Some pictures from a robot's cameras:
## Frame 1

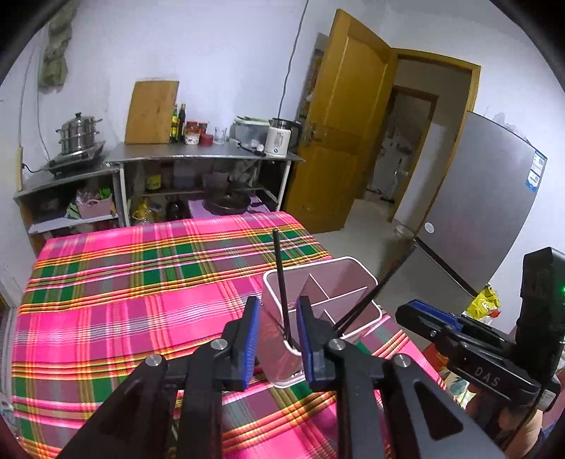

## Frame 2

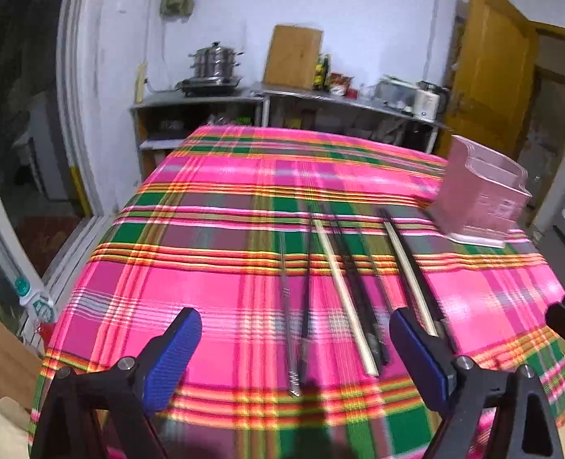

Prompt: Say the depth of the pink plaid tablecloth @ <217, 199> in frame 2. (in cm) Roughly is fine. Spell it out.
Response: thirty-four centimetres

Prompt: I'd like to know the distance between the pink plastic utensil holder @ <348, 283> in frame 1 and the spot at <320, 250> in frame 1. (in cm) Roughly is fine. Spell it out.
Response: twenty-five centimetres

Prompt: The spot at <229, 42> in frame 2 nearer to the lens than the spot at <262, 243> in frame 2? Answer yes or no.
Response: no

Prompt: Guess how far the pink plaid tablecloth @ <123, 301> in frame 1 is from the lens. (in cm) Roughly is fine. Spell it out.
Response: thirty centimetres

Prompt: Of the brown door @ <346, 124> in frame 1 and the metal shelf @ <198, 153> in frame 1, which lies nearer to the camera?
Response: the metal shelf

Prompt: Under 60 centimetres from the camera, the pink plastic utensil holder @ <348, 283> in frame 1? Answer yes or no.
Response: yes

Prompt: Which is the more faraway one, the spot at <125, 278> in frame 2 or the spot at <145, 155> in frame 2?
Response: the spot at <145, 155> in frame 2

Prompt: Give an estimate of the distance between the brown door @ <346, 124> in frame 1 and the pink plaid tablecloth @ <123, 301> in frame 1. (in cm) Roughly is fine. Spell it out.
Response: one hundred seventy-five centimetres

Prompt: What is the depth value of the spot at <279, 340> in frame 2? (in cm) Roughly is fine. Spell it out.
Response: nineteen centimetres

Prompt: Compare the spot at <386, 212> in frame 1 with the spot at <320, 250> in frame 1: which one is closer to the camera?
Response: the spot at <320, 250> in frame 1

